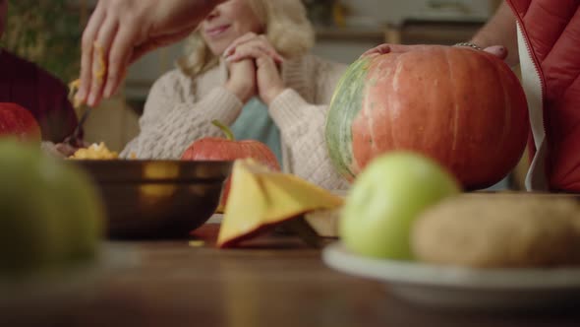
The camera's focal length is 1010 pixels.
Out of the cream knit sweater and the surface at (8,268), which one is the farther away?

The cream knit sweater

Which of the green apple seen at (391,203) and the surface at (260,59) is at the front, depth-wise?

The green apple seen at (391,203)

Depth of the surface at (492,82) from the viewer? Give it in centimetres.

107.9 centimeters

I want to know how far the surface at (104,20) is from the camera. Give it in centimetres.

120.0 centimeters

